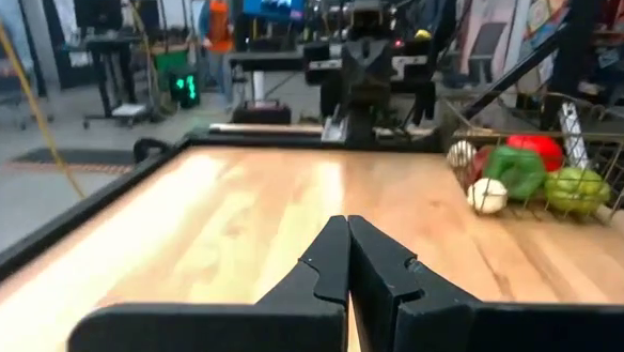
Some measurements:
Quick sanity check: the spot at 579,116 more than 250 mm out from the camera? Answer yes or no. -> yes
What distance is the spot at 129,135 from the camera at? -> 3943 mm
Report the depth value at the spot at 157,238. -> 417 mm
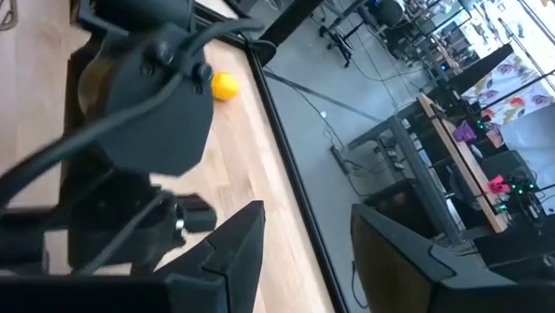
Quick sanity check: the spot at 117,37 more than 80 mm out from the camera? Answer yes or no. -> yes
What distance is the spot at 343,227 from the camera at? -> 2249 mm
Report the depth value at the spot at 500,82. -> 3997 mm
